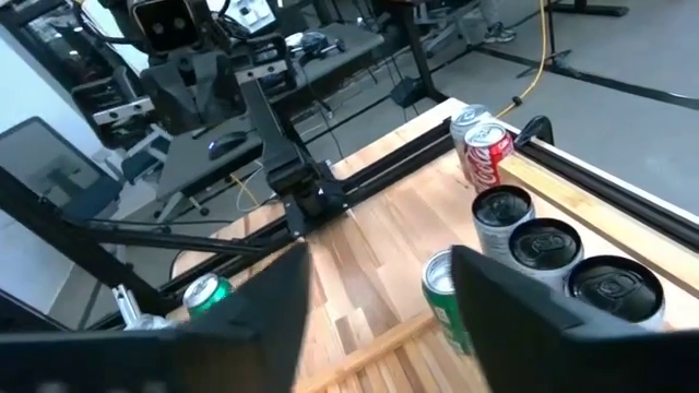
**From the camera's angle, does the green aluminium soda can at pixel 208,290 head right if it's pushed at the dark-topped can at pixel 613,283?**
yes

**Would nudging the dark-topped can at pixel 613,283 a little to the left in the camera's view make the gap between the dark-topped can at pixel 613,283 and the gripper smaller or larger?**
smaller

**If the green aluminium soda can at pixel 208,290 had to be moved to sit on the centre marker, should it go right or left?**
right

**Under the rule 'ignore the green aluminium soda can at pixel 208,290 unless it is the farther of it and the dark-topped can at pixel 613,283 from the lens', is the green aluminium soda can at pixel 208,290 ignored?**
no

